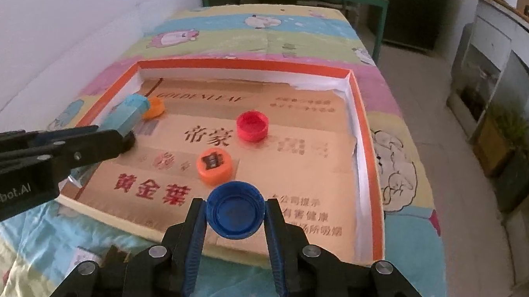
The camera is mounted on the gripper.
If someone wrongly assumed the red cap near (253,123) and the blue cap near (236,206) were equally far from the camera, would they overestimate or underestimate how big the red cap near (253,123) is compared with the blue cap near (236,206)? Underestimate
In a y-up frame laid over the photo, is the y component of the offset vector from the red cap near (253,123) toward the blue cap near (236,206) negative or positive? Negative
